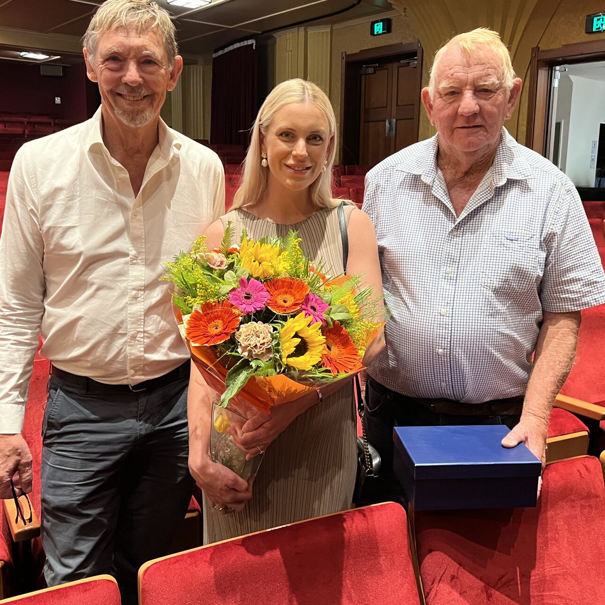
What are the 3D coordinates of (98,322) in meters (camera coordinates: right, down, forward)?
(-0.41, 0.04, 1.27)

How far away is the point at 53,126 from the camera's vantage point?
43.2ft

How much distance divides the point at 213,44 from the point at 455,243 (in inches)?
420

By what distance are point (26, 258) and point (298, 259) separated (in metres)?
0.62

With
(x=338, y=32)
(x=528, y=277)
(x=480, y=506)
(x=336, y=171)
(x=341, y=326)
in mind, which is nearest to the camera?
(x=341, y=326)

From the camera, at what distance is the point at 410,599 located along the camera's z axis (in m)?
1.08

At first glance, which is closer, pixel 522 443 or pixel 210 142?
pixel 522 443

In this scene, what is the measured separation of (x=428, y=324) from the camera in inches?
53.7

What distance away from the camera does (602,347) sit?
2.56m

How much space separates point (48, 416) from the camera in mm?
1316

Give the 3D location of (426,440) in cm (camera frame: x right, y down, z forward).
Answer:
(23, 25, 115)

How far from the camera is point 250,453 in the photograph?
1.08 metres

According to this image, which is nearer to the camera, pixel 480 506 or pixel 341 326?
pixel 341 326

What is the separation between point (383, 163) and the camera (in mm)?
1491

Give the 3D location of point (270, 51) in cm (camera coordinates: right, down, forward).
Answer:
(-52, -405, 1005)

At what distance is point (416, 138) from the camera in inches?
317

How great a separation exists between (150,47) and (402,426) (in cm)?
95

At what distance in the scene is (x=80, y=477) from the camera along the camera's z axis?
129 centimetres

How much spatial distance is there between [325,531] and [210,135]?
458 inches

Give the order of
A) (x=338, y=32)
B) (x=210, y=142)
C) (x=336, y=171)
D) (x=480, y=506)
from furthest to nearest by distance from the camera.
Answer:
(x=210, y=142), (x=338, y=32), (x=336, y=171), (x=480, y=506)

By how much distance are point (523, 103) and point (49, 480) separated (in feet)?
20.9

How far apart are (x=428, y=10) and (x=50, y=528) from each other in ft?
20.9

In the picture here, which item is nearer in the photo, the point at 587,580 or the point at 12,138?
the point at 587,580
